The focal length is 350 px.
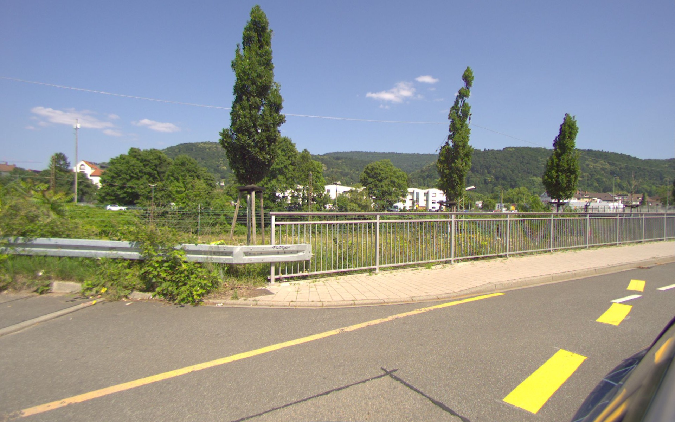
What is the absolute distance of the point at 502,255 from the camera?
34.6ft

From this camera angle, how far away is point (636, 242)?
15187 millimetres

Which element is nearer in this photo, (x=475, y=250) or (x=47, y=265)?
(x=47, y=265)

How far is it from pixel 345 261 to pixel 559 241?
10.3 meters

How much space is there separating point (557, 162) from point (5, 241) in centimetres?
1848

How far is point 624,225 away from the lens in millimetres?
14265

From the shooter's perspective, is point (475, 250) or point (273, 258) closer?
point (273, 258)

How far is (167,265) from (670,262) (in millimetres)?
13456

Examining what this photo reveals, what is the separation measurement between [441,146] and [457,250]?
444 cm

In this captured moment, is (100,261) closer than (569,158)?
Yes

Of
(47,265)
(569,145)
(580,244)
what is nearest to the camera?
(47,265)

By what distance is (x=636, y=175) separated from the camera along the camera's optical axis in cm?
1895

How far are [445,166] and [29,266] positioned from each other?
1109 cm

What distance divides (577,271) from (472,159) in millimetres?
5130

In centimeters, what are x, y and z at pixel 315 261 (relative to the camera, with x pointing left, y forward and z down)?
(38, 747, 112)

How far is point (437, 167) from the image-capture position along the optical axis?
11.9 m

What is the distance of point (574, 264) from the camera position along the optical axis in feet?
29.6

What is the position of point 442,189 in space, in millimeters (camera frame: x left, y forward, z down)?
(-3906, 12414, -610)

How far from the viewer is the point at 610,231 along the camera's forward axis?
1362 centimetres

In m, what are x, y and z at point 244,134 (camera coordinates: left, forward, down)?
(2.03, 8.02, -1.61)

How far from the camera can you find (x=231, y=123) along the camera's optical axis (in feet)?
27.4

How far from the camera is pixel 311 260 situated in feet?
23.4

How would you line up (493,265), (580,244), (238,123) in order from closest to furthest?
1. (238,123)
2. (493,265)
3. (580,244)
